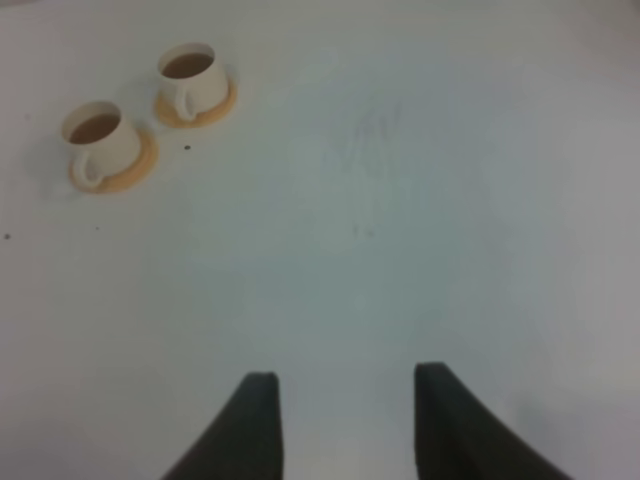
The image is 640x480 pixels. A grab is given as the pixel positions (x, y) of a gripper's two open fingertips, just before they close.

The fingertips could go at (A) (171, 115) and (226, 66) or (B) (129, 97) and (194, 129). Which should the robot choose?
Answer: A

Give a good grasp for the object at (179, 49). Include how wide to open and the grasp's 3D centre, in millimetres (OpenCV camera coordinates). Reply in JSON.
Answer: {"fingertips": [[152, 98], [237, 74]], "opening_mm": 81, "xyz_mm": [-114, -146, 562]}

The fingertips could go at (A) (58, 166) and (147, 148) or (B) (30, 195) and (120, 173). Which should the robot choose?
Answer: A

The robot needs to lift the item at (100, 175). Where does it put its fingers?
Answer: [[60, 167], [148, 130]]

